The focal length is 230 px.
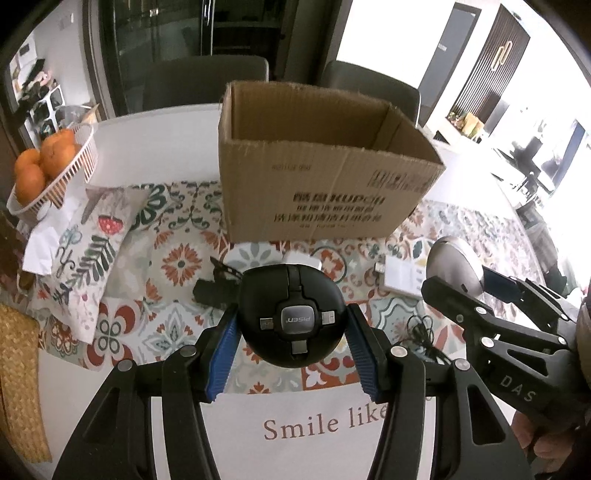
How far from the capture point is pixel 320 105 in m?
0.261

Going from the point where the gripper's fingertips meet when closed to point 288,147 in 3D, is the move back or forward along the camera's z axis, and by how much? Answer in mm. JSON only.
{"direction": "forward", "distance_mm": 36}

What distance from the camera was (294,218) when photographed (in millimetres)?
254

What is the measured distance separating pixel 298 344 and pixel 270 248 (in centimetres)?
19.3

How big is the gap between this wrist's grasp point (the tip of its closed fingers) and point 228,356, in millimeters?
52

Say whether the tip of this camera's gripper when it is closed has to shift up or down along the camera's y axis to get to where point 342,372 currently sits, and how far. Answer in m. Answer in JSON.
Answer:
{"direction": "down", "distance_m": 0.101}

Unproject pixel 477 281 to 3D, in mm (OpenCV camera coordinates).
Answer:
(132, 21, 121)

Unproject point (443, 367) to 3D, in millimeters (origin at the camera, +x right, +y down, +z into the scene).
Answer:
(58, 44, 64)

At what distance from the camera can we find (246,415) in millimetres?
187

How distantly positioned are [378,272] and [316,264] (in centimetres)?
9.8

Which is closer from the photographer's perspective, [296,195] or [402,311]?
[296,195]

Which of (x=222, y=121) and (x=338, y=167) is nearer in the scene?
(x=222, y=121)

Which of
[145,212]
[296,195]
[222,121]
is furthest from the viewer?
[145,212]

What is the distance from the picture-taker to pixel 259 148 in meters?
0.162

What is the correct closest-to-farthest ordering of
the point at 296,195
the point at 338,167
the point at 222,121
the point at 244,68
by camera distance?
the point at 222,121 → the point at 338,167 → the point at 296,195 → the point at 244,68

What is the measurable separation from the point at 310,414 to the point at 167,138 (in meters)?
0.522

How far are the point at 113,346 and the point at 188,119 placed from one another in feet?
1.539

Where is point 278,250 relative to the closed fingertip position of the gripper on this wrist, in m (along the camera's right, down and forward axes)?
(-0.018, -0.036, 0.158)

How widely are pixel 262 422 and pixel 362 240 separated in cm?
26.7

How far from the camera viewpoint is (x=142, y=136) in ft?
1.209

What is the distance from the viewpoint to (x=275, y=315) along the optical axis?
0.102 metres

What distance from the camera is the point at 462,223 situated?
38.9 cm

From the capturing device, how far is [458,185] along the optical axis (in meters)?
0.463

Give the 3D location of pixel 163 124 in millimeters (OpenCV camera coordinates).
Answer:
(-294, -288, 396)

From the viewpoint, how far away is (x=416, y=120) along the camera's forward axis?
65.2 cm

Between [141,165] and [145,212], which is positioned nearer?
[145,212]

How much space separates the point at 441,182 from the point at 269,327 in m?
0.544
